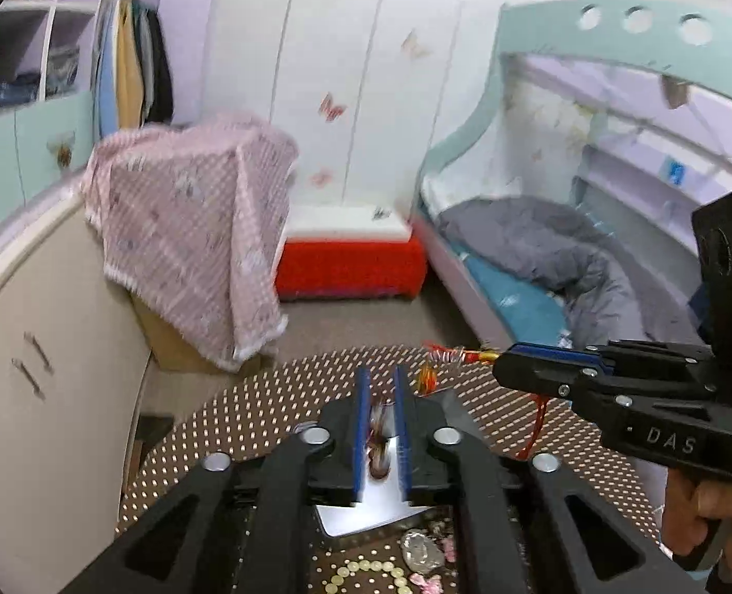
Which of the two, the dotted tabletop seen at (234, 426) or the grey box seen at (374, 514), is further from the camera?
dotted tabletop
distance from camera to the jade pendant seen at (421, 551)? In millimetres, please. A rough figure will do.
194
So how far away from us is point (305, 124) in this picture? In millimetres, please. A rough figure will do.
1302
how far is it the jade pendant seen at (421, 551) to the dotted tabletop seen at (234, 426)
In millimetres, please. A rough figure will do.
206
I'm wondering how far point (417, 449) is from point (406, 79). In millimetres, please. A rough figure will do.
1588
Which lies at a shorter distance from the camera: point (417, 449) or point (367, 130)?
point (417, 449)
